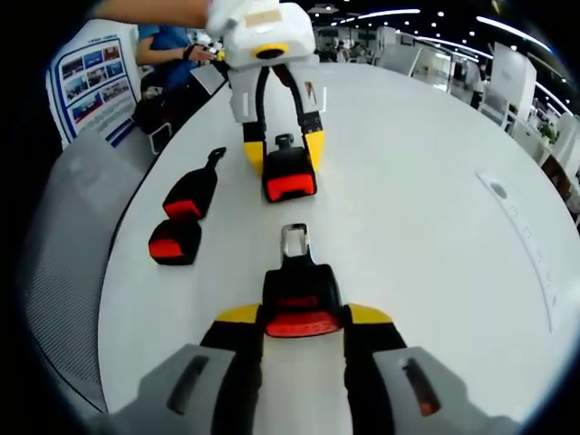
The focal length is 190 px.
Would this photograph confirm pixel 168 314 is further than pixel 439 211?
No

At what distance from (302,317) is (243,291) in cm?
6.2

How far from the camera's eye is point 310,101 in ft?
0.54

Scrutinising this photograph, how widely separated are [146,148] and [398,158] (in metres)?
2.12

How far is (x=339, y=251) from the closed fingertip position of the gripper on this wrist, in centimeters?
5.7

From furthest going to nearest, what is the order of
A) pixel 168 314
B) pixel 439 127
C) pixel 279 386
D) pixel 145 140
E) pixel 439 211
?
pixel 145 140 > pixel 439 127 > pixel 439 211 > pixel 168 314 > pixel 279 386

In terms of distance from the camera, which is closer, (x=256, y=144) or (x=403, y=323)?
(x=403, y=323)

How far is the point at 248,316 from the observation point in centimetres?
8.9

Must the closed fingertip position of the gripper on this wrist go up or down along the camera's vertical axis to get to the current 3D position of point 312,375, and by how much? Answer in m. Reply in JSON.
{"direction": "down", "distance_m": 0.040}

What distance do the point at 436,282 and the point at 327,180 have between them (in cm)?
15.3

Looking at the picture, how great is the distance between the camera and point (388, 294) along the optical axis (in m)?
0.13

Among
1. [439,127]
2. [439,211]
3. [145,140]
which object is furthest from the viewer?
[145,140]

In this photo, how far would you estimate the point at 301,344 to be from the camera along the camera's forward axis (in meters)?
0.11

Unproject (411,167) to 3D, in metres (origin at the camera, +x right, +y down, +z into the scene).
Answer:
(0.152, -0.074, 0.214)

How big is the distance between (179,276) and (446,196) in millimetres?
305

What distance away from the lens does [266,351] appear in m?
0.11

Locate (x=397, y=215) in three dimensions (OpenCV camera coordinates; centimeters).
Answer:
(9.8, -0.8, 17.1)

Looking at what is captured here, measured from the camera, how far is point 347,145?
255mm

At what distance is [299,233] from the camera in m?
0.15

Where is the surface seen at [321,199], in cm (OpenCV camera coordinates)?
(2.4, -2.3, 19.3)

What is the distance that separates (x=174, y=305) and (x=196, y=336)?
0.124 ft

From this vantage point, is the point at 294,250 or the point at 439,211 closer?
the point at 294,250

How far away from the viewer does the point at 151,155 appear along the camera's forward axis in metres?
1.47

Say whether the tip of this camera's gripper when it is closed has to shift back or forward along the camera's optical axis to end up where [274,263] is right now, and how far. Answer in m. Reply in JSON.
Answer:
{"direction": "forward", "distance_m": 0.030}

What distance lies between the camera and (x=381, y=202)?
0.598 ft

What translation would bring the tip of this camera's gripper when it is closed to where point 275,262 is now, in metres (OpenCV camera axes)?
(-0.022, -0.029, 0.030)

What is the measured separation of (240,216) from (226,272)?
62 mm
